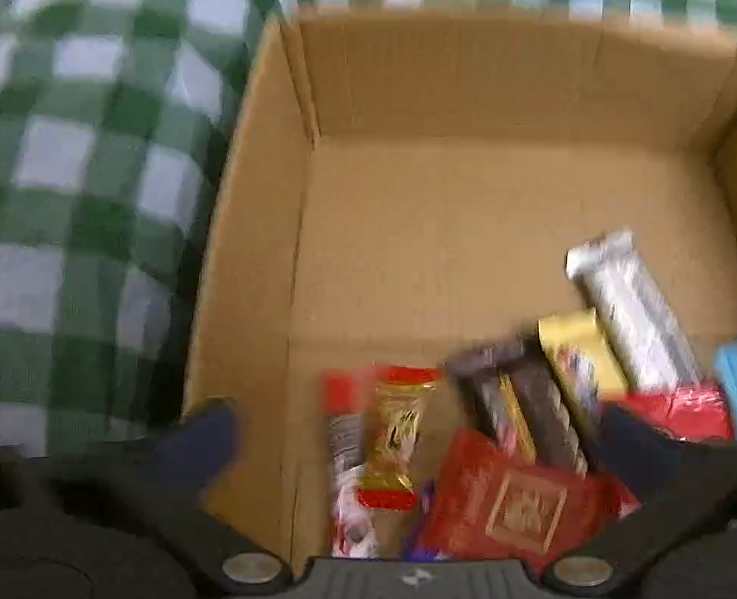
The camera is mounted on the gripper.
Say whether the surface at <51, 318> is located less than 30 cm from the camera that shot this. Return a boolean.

True

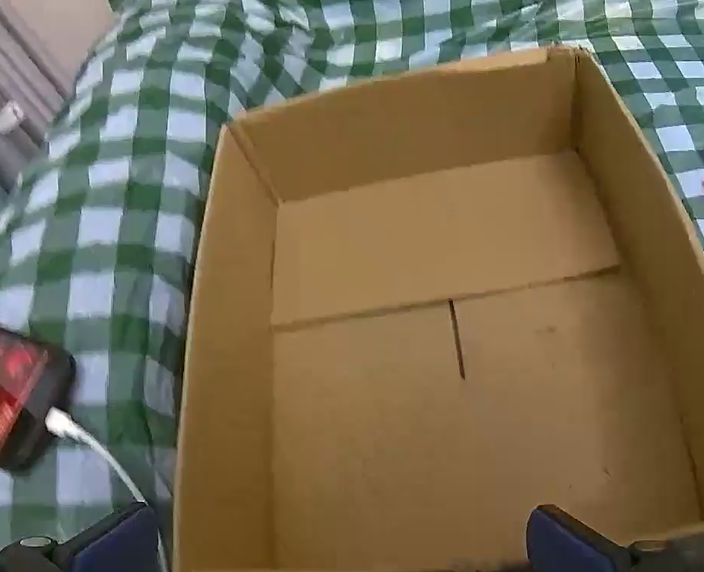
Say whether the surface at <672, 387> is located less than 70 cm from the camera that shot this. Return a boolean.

True

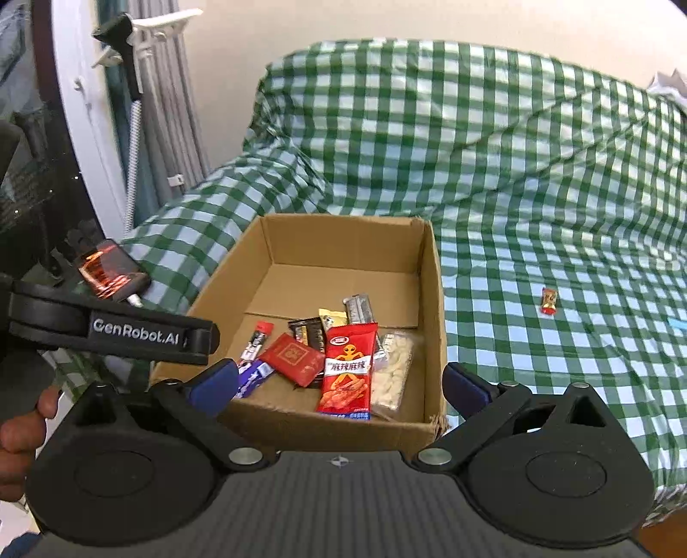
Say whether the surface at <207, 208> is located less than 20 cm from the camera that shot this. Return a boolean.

False

